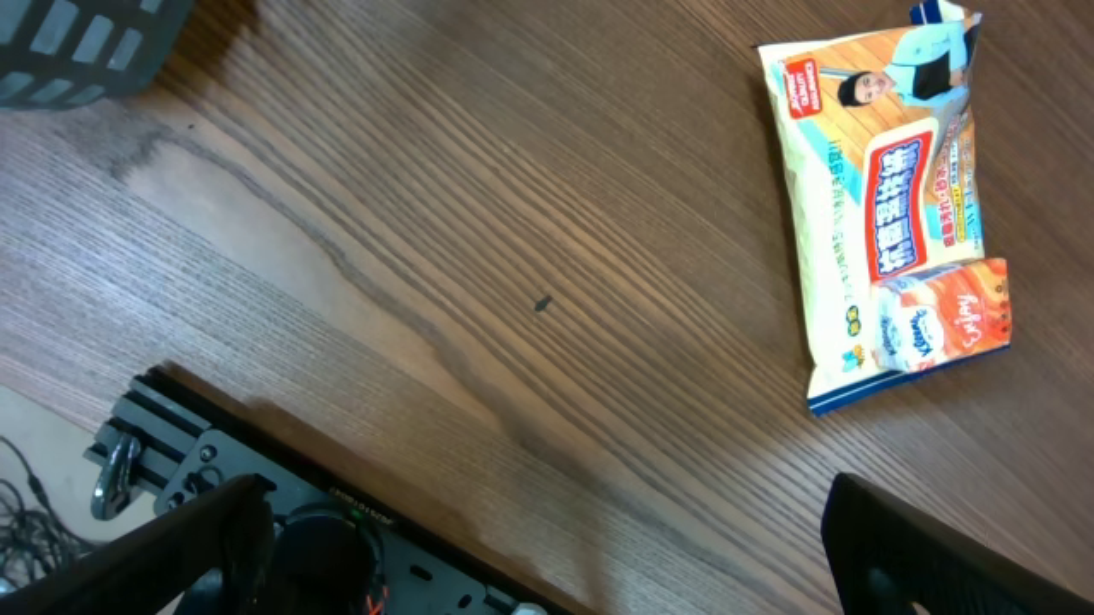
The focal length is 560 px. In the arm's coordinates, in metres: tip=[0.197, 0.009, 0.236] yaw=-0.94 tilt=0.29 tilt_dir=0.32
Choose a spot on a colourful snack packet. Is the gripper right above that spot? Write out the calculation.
Colourful snack packet: at (944, 306)
Spot straight below the gripper: (510, 289)
Gap right in the image ≈ 0.247 m
Gap up in the image ≈ -0.003 m
Image right, in the arm's axes = (cos(yaw), sin(yaw)) = (cos(-0.94), sin(-0.94)) = (0.590, -0.808)
Image up, in the arm's axes = (-sin(yaw), cos(yaw)) = (0.808, 0.590)
Move = gap right * image right + gap up * image up = 0.247 * (0.590, -0.808) + (-0.003) * (0.808, 0.590) = (0.143, -0.201) m
New position = tip + move = (0.197, 0.009) + (0.143, -0.201) = (0.340, -0.192) m
Distance to move = sqrt(0.143^2 + (-0.201)^2) = 0.247 m
Lined up (within 0.02 m)? 0.247 >= 0.02, so no
